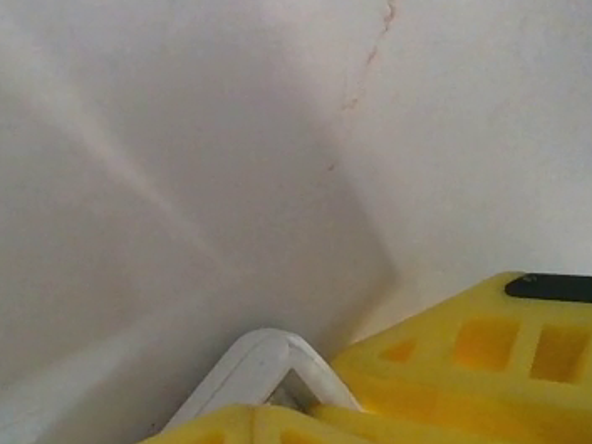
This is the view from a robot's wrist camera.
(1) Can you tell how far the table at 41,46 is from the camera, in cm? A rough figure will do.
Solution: 9 centimeters
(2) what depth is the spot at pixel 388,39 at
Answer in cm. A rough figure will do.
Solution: 13 centimeters
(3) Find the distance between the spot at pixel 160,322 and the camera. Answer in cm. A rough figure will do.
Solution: 11 centimeters
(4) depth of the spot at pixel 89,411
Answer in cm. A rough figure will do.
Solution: 11 centimeters
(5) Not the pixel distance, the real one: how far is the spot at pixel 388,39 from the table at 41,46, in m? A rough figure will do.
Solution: 0.06 meters
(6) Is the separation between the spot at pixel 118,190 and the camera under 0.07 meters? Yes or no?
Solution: no
